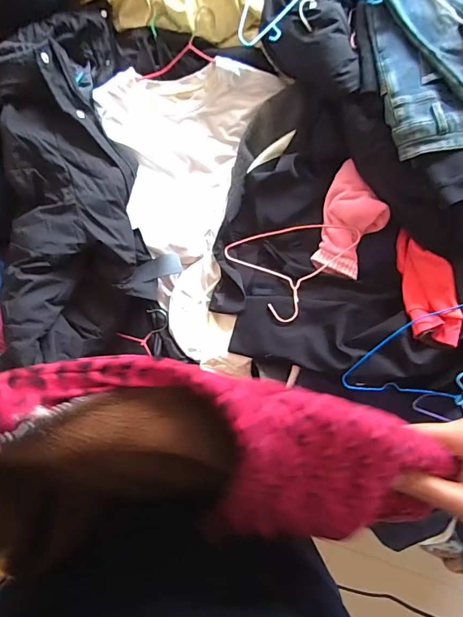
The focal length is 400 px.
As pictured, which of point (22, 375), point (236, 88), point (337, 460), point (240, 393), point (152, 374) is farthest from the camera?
point (236, 88)

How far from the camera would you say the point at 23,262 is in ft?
2.58

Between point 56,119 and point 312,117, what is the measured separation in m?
0.50

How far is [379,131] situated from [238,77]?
1.017ft

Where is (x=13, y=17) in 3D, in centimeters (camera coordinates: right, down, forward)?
(-44.3, -57.9, 86.6)

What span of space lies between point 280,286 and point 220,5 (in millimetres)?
561

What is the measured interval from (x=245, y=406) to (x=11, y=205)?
791 mm

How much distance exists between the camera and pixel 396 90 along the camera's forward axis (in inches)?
30.17

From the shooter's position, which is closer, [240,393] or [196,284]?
[240,393]

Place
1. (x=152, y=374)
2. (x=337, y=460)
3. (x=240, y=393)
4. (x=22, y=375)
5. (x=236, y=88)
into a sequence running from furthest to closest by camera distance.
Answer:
1. (x=236, y=88)
2. (x=337, y=460)
3. (x=240, y=393)
4. (x=152, y=374)
5. (x=22, y=375)

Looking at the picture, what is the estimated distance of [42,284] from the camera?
782 mm

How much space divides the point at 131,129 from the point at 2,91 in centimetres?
24.7

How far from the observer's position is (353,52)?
81.3 centimetres

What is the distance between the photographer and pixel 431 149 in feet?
2.46

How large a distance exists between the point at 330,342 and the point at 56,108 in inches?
27.31

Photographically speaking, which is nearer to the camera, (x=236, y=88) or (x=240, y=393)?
(x=240, y=393)

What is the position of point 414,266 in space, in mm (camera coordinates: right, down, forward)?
(362, -76, 840)

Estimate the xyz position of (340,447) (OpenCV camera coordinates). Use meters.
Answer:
(0.074, 0.097, 0.272)

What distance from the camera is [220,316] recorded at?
0.91 meters

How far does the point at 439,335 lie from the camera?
2.557 ft

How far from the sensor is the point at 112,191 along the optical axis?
802mm

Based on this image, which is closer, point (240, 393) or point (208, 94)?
point (240, 393)

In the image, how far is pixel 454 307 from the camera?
2.570ft
